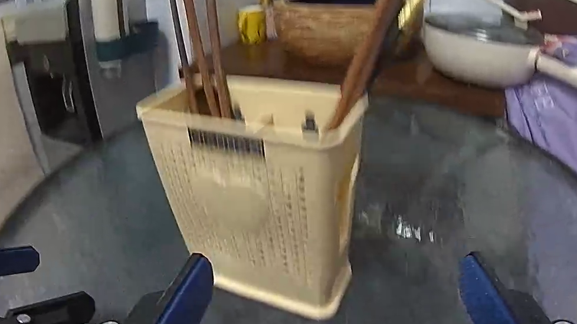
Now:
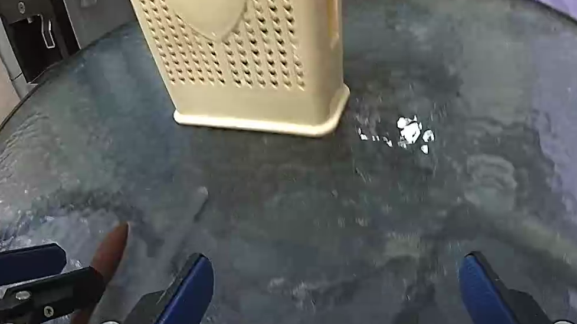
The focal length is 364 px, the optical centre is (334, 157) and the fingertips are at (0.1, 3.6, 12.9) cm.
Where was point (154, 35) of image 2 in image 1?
[178, 207]
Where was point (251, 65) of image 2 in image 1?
[265, 254]
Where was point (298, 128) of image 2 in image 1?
[301, 307]
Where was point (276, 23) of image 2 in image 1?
[292, 235]
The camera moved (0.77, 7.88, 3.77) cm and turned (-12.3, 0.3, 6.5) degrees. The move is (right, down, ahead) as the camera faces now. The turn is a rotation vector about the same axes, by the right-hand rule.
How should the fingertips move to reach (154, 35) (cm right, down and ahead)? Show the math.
Match in image 1: (178, 207)
Lens distortion: too large to triangulate
Depth ≈ 21.8 cm
Right of the camera ≈ -12.4 cm
Down from the camera ≈ -8.4 cm
Offset = (right, down, depth) − fingertips = (-12.4, -8.4, 21.8) − (0.1, 3.6, 12.9) = (-12.5, -12.0, 8.9) cm
Between the fingers? no
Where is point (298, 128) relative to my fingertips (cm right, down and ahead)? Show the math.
Match in image 1: (301, 307)
Lens distortion: too large to triangulate
Depth ≈ 24.5 cm
Right of the camera = (x − centre x) × depth / focal length = (298 − 334) × 24.5 / 364 = -2.4 cm
Down from the camera = (y − centre y) × depth / focal length = (128 − 157) × 24.5 / 364 = -2.0 cm
Offset = (right, down, depth) − fingertips = (-2.4, -2.0, 24.5) − (0.1, 3.6, 12.9) = (-2.5, -5.6, 11.6) cm
Between the fingers? no
